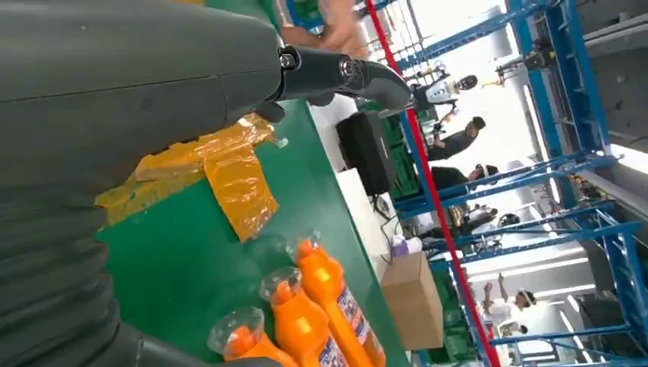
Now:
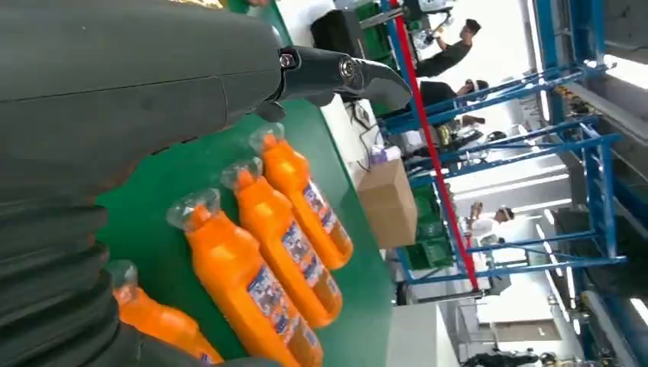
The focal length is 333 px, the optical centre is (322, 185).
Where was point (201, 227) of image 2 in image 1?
[243, 353]
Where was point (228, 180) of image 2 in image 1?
[268, 293]
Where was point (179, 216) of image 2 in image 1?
[222, 342]
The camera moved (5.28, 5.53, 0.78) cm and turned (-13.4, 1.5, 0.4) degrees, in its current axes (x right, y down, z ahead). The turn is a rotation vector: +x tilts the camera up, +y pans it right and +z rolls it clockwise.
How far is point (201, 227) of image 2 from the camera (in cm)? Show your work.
Match in image 1: (243, 353)
Lens distortion: small
Corrected for the turn = (243, 353) rotated by (13.4, -1.5, -0.4) degrees = (241, 265)
Parallax in x = 241 - 201 = 40 px
Pixels from centre = 241 - 322 = -81 px
Depth = (focal length × move right - pixels from centre × move ahead) / parallax = (333 × 5.28 - (-81) × 0.78) / 40 = (1758.24 - (-63.18)) / 40 = 1821.42 / 40 = 45.5 cm
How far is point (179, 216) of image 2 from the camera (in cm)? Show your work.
Match in image 1: (222, 342)
Lens distortion: small
Corrected for the turn = (222, 342) rotated by (13.4, -1.5, -0.4) degrees = (221, 256)
Parallax in x = 221 - 179 = 42 px
Pixels from centre = 221 - 322 = -101 px
Depth = (focal length × move right - pixels from centre × move ahead) / parallax = (333 × 5.28 - (-101) × 0.78) / 42 = (1758.24 - (-78.78)) / 42 = 1837.02 / 42 = 43.7 cm
